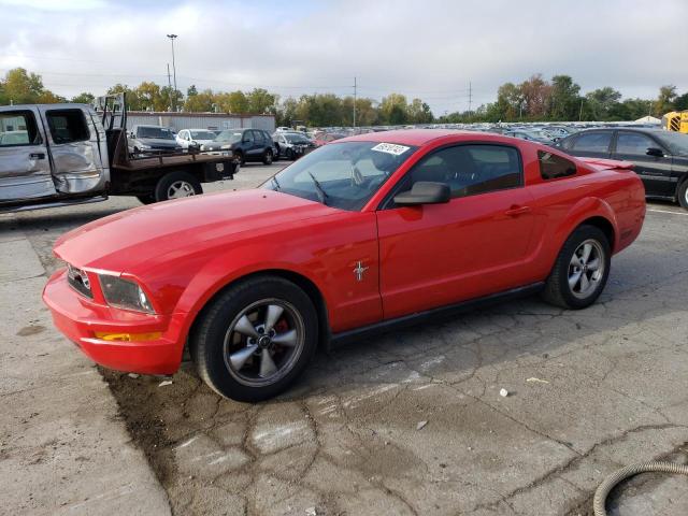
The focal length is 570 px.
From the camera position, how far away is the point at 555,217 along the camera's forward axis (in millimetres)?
4504

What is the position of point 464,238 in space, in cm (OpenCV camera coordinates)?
(84, -14, 397)

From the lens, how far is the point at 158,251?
10.2 ft

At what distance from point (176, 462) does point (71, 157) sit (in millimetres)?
7813

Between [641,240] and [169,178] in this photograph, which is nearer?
[641,240]

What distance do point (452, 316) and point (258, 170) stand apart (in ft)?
62.3

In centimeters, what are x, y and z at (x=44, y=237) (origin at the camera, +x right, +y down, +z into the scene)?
(-452, -32, 859)

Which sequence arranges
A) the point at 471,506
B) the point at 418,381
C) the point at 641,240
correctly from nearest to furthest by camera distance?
the point at 471,506 < the point at 418,381 < the point at 641,240

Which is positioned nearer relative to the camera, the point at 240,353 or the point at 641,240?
the point at 240,353

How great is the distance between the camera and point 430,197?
11.8 ft

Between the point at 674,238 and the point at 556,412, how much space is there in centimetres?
600

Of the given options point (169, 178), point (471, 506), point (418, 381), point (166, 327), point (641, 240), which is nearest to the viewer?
point (471, 506)

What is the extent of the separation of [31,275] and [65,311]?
357cm

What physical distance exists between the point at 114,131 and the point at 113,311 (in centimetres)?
763

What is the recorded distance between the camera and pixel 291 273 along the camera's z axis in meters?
3.35

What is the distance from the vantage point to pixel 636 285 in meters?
5.70

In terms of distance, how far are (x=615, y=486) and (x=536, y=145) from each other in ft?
9.41

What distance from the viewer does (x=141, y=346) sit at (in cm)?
300

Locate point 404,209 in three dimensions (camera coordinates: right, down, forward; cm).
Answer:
(40, -32, 373)

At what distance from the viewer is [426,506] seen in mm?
2451

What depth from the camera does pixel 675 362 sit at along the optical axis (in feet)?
12.7

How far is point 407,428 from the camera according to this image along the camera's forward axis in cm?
306

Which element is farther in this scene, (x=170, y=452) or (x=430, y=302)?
(x=430, y=302)
